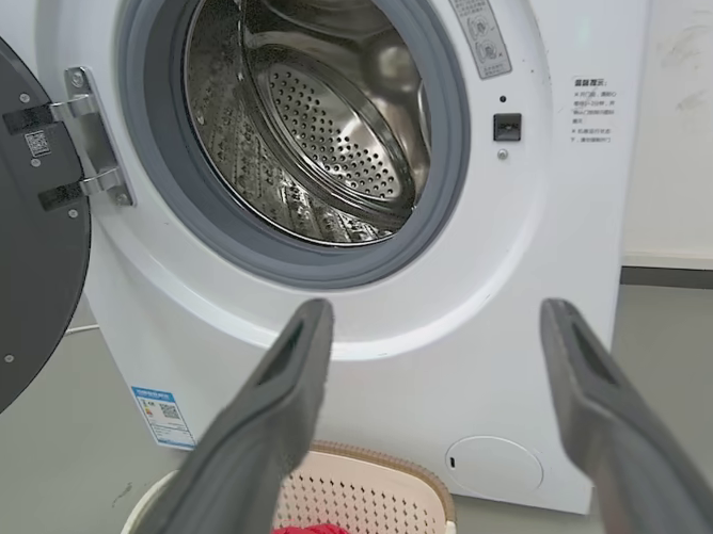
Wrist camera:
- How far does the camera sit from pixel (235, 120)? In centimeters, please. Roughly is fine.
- ~86 cm
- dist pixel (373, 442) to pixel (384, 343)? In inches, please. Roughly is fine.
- ~6 in
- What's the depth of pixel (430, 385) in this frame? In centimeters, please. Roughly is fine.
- ~55 cm
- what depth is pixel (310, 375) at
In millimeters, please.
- ~96 mm
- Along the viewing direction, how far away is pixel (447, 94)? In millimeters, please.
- ~421 mm
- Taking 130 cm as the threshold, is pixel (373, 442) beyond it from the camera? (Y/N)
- N
